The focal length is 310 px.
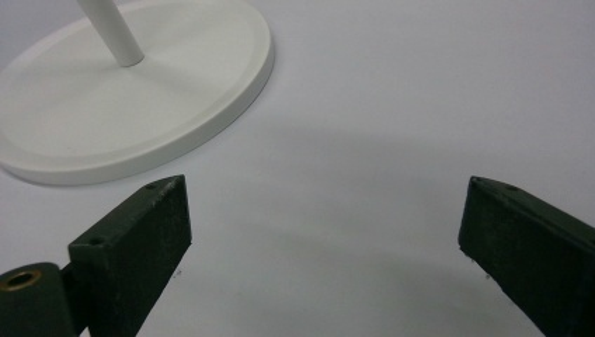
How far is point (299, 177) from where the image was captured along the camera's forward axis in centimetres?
15.1

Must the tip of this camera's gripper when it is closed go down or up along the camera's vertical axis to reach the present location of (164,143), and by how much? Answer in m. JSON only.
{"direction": "up", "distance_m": 0.019}

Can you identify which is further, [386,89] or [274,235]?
[386,89]

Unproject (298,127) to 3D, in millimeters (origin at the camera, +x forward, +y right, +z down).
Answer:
(172, 1, -23)

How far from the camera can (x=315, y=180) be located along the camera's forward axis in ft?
0.49

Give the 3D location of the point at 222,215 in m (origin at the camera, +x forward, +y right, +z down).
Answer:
(0.142, -0.035, 0.022)

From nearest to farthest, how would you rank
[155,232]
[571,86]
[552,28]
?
1. [155,232]
2. [571,86]
3. [552,28]

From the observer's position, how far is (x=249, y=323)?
0.370ft

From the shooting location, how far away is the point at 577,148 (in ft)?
0.47

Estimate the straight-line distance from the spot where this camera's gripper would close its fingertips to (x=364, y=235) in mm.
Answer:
34

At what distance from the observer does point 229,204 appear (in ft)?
0.48

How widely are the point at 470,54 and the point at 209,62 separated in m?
0.17

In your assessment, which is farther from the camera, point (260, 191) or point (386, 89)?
point (386, 89)

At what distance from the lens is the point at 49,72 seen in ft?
0.73

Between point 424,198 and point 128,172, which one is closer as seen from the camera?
point 424,198

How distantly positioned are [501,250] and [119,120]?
193 millimetres

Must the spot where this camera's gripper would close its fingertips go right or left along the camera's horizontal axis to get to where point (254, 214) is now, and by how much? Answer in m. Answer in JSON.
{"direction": "left", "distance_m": 0.028}

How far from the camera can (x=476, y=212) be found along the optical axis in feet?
0.27

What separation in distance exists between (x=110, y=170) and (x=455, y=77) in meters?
0.20

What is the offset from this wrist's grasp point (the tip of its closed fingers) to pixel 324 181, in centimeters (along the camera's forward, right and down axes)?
(3.5, 0.5, 0.0)

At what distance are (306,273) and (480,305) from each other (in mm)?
64

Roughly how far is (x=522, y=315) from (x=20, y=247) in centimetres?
21.2

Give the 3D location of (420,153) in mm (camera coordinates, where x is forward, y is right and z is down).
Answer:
(152, 62, -7)

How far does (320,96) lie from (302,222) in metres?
0.09

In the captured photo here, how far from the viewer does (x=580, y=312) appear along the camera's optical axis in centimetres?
6.1

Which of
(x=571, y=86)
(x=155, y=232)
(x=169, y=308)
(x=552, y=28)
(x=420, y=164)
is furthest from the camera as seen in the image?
(x=552, y=28)

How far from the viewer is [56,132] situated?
7.04 inches
